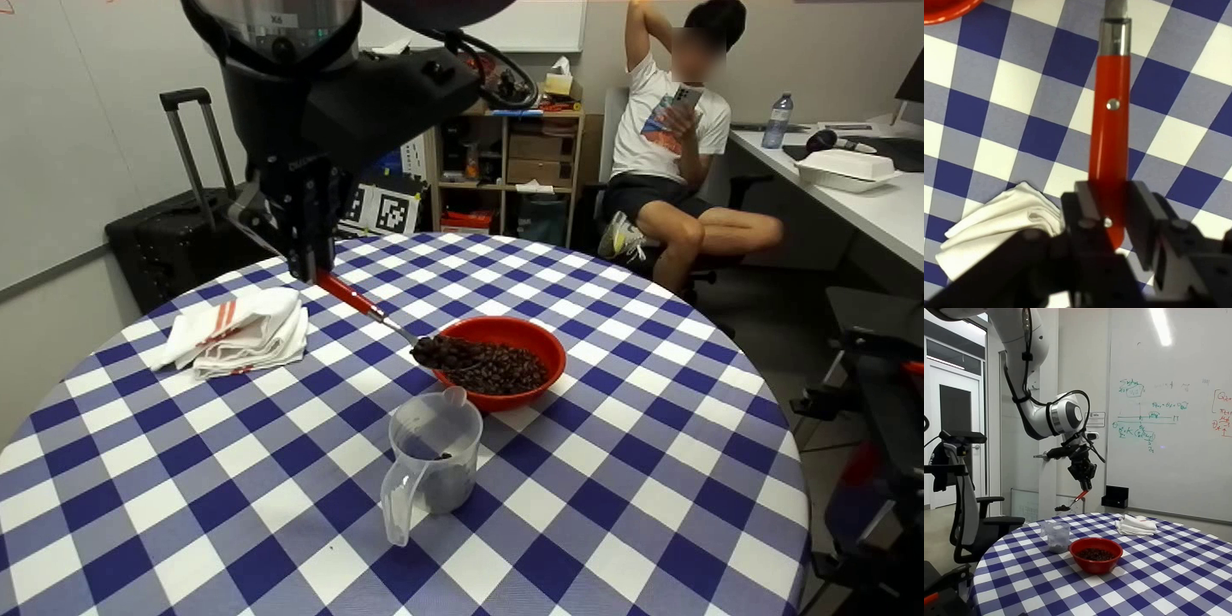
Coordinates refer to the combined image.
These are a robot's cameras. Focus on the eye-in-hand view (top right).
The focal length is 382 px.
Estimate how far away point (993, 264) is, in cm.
10.4
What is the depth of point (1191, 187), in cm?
39.3
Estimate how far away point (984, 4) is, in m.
0.323
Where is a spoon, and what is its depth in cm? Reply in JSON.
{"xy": [1110, 122], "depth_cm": 16.0}
